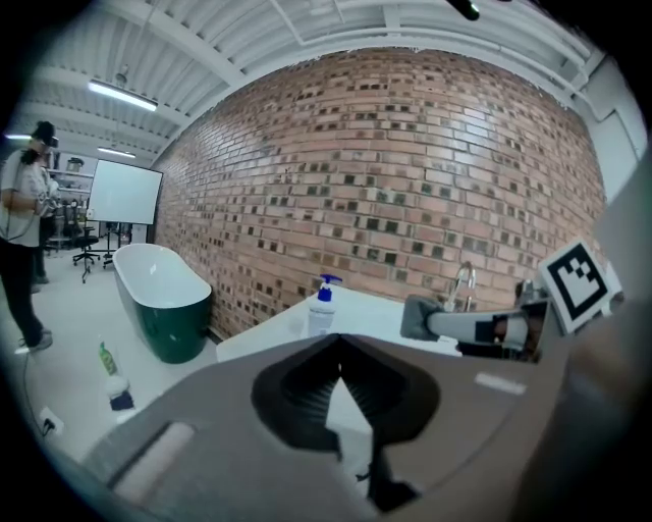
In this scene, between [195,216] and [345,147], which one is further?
[195,216]

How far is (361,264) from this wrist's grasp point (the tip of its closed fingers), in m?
0.52

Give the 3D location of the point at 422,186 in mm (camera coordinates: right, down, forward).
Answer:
(360, -290, 515)

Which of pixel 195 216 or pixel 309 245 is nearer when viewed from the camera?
pixel 309 245

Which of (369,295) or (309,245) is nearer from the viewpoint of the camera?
(369,295)

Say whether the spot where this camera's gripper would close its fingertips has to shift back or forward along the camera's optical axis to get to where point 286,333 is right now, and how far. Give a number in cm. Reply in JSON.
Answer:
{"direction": "forward", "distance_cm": 22.9}

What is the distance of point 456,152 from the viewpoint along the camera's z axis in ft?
1.47

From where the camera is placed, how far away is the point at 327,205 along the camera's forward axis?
650 mm

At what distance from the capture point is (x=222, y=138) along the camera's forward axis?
2.996ft

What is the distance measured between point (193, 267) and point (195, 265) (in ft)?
0.17

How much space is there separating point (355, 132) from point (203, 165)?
1341 mm

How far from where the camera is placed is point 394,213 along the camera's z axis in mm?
560

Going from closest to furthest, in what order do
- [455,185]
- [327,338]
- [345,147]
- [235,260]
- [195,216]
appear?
[327,338] < [455,185] < [345,147] < [235,260] < [195,216]

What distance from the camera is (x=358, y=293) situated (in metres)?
0.61

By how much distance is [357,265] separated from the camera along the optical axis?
24.50 inches

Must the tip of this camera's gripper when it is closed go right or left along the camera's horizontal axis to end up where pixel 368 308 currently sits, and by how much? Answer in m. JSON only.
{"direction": "right", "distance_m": 0.142}

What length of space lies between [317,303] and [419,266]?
0.44m

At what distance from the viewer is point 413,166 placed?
0.52m

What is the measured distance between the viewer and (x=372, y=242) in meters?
0.60

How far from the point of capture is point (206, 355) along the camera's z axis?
2.978ft

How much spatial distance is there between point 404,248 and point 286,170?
2.229ft

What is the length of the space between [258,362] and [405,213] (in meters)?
0.63

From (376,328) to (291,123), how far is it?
3.582ft

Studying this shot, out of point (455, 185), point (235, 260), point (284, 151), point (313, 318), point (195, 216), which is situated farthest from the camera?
point (195, 216)

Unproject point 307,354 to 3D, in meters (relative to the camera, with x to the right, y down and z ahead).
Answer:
(-0.013, 0.052, 0.076)

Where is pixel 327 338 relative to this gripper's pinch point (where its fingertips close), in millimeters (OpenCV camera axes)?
(-10, 0, -13)

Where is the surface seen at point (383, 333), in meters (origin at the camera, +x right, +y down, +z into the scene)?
(0.166, 0.230, 0.435)
